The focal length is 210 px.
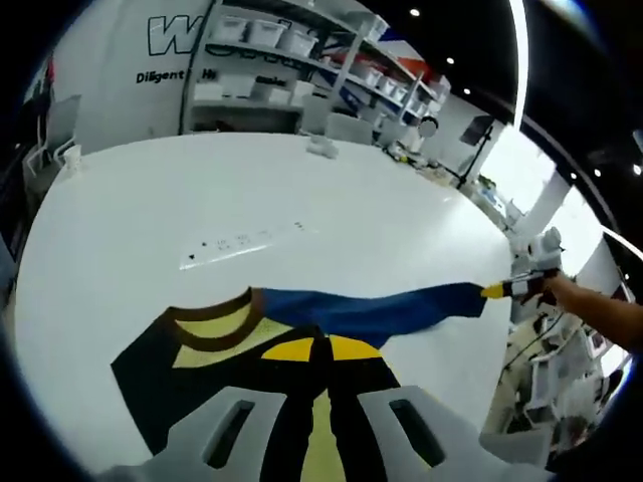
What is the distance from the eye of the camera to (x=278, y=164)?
638 mm

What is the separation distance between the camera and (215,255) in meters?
0.32

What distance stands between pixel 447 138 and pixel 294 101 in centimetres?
428.0

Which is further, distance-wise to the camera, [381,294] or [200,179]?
[200,179]

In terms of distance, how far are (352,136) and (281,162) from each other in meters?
0.83

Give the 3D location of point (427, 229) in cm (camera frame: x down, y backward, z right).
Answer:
(-3.9, -68.3, 35.4)

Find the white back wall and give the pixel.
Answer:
(121, 60)

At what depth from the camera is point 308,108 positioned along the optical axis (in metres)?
1.70

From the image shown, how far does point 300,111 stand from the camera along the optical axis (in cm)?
197.1

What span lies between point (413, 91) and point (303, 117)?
2.27 metres

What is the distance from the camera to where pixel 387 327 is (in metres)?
0.33

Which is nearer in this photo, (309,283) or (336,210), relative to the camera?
(309,283)

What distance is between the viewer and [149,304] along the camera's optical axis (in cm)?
21.0

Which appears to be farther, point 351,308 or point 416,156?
point 416,156

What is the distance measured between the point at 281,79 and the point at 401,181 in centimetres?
219.0

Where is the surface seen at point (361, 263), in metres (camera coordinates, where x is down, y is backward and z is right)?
(0.047, -0.432, 0.073)

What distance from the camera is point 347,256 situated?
0.43 meters

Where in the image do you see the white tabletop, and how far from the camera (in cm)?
[151, 211], 31.9 cm

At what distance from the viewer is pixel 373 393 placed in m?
0.06
